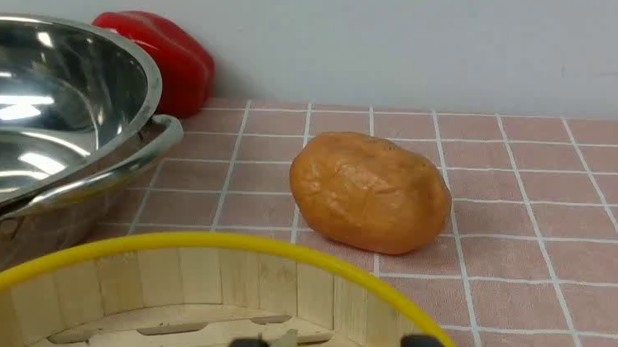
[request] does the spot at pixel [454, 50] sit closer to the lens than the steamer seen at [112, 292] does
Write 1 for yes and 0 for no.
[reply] 0
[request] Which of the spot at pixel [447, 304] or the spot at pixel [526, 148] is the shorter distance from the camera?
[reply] the spot at pixel [447, 304]
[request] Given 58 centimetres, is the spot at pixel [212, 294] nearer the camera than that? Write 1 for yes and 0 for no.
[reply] 1
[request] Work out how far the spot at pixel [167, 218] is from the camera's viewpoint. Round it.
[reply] about 44 centimetres
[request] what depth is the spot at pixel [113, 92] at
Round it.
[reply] about 47 centimetres
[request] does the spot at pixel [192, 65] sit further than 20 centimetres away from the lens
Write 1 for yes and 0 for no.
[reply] 1
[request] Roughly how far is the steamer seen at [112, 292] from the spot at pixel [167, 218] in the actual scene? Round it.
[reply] about 11 centimetres
